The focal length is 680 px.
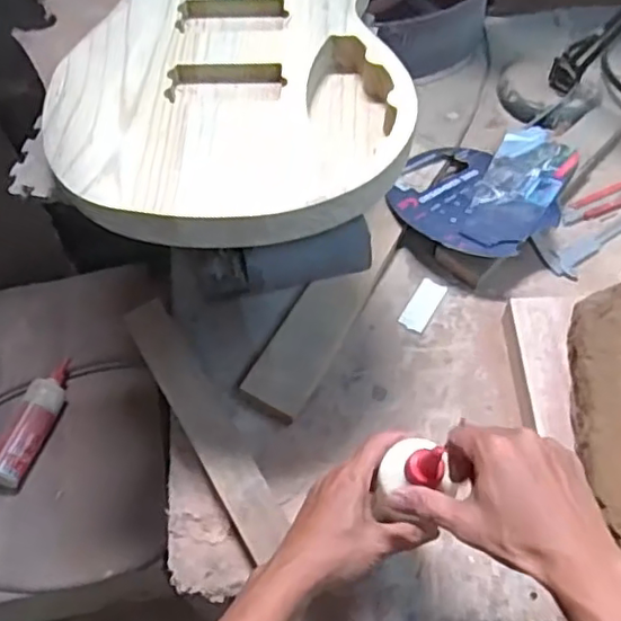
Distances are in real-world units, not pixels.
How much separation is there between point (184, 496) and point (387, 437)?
10.69 inches

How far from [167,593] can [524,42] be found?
1159 millimetres

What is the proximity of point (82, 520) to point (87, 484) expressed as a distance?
58mm

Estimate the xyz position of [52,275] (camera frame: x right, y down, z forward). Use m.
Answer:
(-0.550, -0.075, 1.420)

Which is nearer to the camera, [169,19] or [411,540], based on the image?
[411,540]

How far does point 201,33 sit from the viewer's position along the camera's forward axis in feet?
2.129

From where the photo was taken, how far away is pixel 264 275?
59.0 cm

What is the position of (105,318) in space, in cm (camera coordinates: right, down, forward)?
(-39.8, 1.5, 129.7)

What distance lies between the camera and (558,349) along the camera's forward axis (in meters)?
0.766

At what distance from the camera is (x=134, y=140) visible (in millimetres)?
571

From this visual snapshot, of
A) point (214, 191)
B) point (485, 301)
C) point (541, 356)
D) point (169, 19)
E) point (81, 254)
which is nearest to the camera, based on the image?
point (214, 191)

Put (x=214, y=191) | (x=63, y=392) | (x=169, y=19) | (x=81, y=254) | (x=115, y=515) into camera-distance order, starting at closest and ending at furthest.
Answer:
(x=214, y=191) < (x=169, y=19) < (x=115, y=515) < (x=63, y=392) < (x=81, y=254)

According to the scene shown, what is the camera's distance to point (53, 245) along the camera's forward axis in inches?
53.59

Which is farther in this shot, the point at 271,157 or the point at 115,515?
the point at 115,515

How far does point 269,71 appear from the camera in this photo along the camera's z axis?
62.1 centimetres

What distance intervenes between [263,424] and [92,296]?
0.650m

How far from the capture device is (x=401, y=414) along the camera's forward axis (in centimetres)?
77.8

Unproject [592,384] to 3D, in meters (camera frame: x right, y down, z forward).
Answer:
(0.273, 0.072, 0.677)

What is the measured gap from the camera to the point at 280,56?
24.44 inches

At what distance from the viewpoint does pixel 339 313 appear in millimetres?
814

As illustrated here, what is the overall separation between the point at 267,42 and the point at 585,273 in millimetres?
485

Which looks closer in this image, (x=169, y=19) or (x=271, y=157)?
(x=271, y=157)

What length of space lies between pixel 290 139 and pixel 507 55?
24.70 inches
